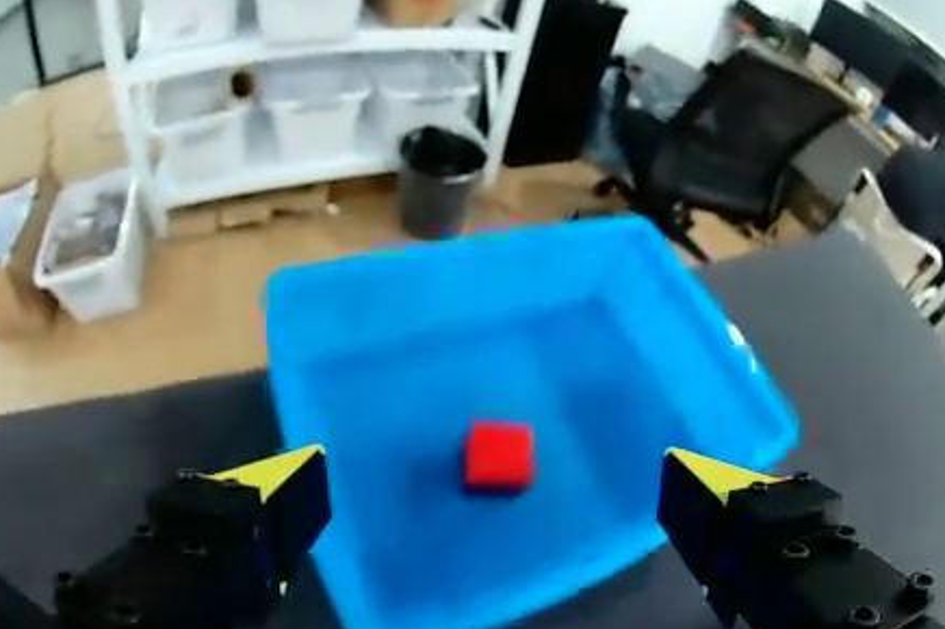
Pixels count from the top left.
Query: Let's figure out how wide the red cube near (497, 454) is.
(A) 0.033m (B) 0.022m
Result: A
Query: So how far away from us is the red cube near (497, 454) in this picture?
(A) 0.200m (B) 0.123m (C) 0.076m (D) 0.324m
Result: A
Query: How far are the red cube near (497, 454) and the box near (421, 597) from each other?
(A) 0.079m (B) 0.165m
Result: A
